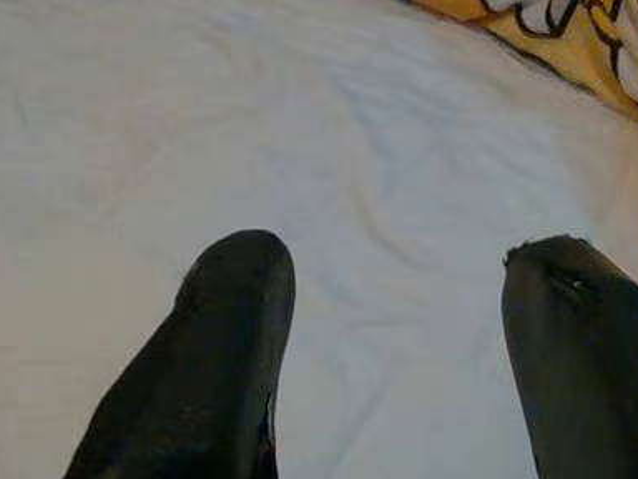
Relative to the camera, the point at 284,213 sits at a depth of 0.421 meters.
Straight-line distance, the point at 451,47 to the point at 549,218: 0.200 meters.
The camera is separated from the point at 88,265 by 0.402 meters.
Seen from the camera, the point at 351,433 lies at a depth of 0.326 meters.
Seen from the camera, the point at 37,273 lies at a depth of 0.401 meters.
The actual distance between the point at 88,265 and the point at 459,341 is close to 0.217 meters.
